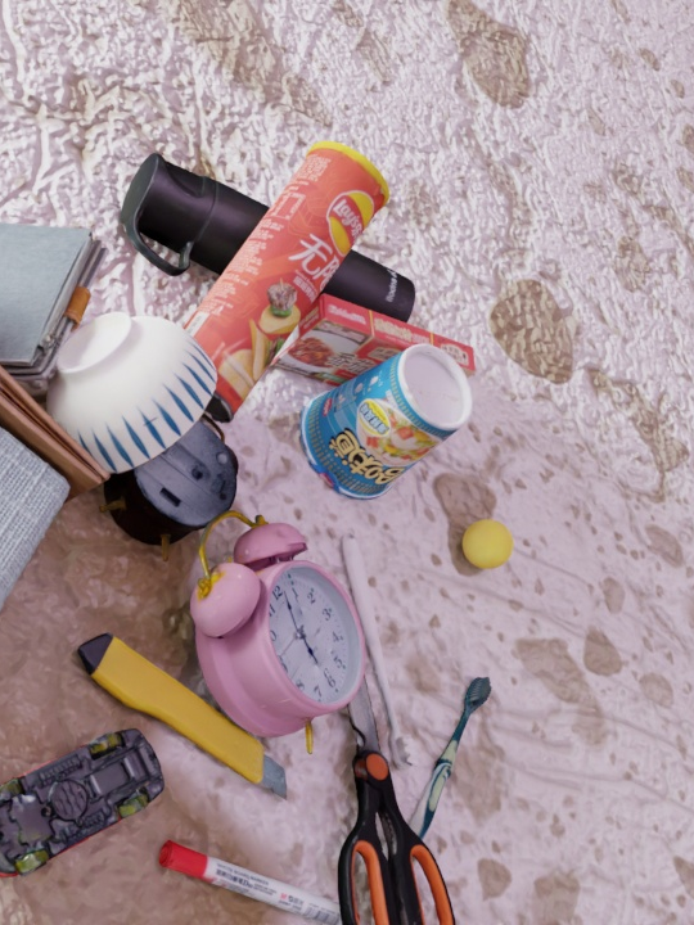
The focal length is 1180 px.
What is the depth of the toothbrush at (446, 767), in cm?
85.2
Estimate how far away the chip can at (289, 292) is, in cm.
86.7
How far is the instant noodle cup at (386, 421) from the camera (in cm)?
90.7
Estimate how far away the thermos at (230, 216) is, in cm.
94.0
